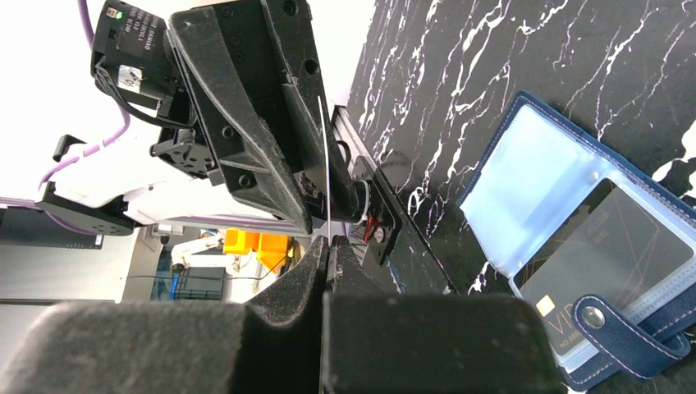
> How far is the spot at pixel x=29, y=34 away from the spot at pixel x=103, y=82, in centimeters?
approx 49.5 centimeters
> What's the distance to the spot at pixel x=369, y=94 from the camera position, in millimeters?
586 millimeters, roughly.
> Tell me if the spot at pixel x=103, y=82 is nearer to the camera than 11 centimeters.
no
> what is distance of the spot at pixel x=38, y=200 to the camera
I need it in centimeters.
Depth: 40.2 centimeters.
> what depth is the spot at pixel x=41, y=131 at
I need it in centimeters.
Depth: 63.6 centimeters.
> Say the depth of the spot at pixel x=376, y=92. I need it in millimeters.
554 millimeters from the camera.
